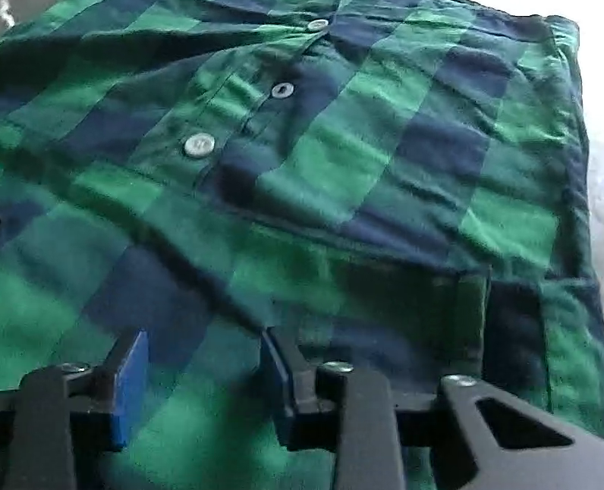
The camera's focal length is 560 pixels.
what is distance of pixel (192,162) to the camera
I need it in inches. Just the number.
9.4

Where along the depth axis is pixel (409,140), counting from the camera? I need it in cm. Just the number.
26.6

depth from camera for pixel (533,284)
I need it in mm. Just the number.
179

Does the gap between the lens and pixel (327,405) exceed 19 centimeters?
No.

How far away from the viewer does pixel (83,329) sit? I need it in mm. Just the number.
167

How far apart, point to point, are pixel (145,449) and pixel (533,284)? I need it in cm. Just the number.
13.2

